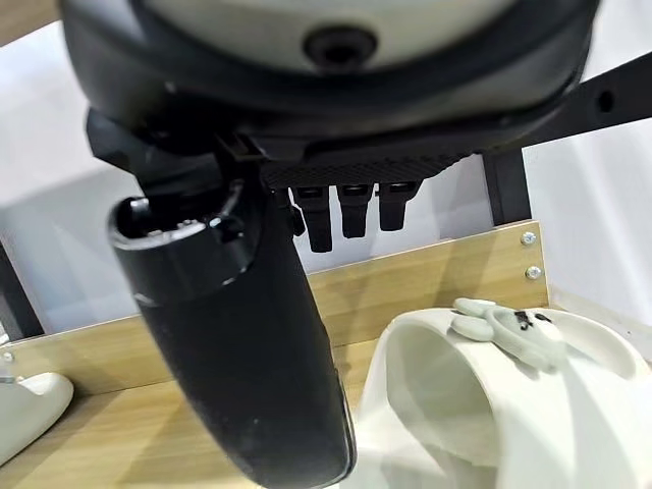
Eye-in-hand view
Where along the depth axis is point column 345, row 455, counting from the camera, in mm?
Roughly 86 mm from the viewpoint.
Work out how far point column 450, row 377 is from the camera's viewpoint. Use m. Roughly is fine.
Maybe 0.15 m.
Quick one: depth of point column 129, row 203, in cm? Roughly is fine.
That's 6 cm.
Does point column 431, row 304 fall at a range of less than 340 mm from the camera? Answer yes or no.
yes
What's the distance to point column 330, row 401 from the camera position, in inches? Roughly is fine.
Point column 330, row 401 sits about 3 in away.
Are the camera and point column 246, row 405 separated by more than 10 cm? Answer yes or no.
no
